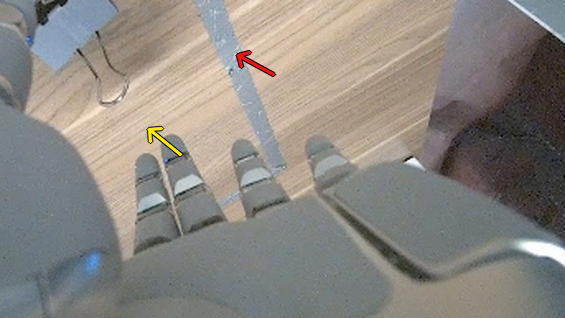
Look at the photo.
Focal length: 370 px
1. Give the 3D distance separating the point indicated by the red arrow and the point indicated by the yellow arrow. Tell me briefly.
roughly 98 mm
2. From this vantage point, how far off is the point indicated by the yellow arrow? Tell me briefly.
310 mm or so.
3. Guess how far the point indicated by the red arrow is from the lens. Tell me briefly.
305 mm.
